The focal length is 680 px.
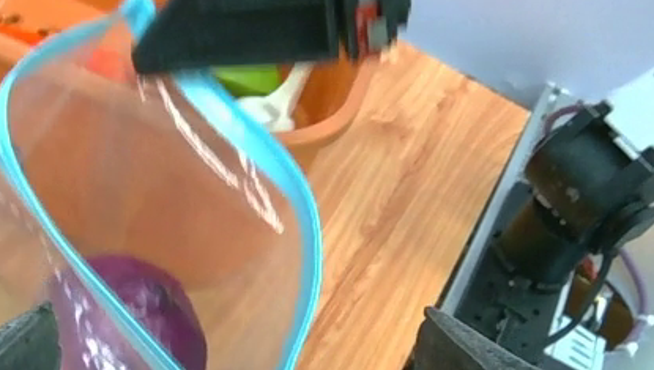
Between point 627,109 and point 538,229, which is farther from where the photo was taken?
point 538,229

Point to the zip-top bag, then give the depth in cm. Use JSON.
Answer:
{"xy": [194, 218], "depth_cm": 27.7}

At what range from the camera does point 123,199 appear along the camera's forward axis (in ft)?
0.91

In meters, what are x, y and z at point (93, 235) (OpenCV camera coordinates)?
(-0.100, 0.021, 0.280)

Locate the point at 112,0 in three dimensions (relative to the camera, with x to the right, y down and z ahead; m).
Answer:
(-0.190, -0.163, 0.596)

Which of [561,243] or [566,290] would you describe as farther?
[566,290]

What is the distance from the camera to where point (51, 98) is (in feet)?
0.83

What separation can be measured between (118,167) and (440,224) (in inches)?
14.77

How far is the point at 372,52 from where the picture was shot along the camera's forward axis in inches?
9.73

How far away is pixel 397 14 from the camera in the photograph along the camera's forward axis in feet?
0.79

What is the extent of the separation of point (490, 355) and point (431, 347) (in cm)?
2.2

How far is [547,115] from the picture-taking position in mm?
792

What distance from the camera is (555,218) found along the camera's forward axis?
537 mm

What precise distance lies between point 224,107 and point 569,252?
368mm

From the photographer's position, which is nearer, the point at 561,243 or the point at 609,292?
the point at 561,243

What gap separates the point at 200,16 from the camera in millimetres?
254

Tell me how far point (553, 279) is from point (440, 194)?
0.12 m

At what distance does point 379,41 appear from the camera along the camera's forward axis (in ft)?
0.80
